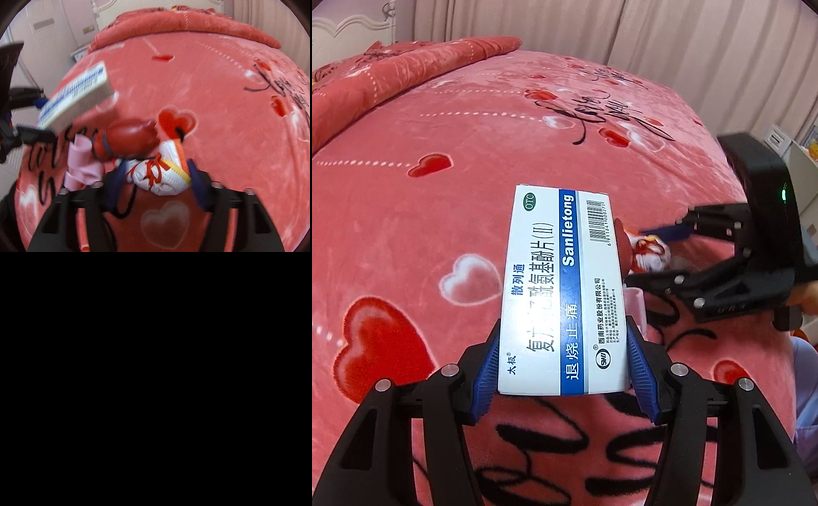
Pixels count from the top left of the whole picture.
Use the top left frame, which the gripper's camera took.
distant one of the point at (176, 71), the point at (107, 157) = The point at (176, 71).
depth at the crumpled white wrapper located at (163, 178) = 8.5 cm.
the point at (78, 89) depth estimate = 9.1 cm.
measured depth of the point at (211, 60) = 24.8 cm.
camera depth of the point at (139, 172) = 9.2 cm.
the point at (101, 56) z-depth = 37.8 cm.
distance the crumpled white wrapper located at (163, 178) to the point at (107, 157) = 6.5 cm.
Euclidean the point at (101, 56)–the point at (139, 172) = 46.1 cm.
